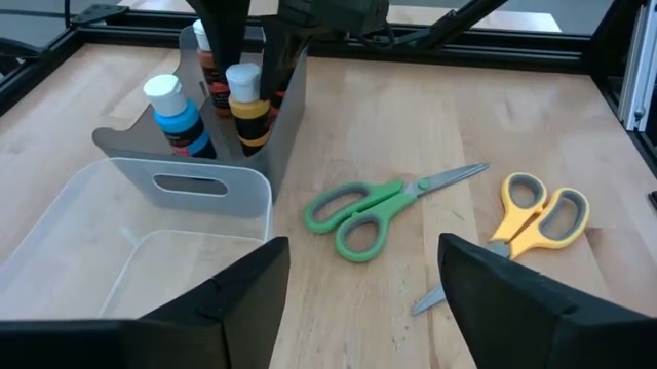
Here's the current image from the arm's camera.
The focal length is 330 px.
> Someone told to hand over the right one of the green scissors and the blue-capped bottle at (177,114), as seen in this photo, gives the green scissors. Was that wrong? Answer in JSON.
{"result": "no"}
> If only the left half of the picture were kept, would the part of the grey bin at (140,142) be cropped out? Answer in JSON.
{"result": "no"}
> If columns are counted from the image's left edge, is the blue-capped bottle at (177,114)'s column number minus the green scissors's positive or negative? Answer in JSON.
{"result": "negative"}
> Suppose the wrist-camera picture is spun 180 degrees. Of the blue-capped bottle at (177,114) or the green scissors, which ends up closer to the image's bottom? Answer in JSON.
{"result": "the blue-capped bottle"}
> Which direction, right or left, would a camera pan that heads away from the grey bin at (140,142)? Answer in JSON.
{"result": "right"}
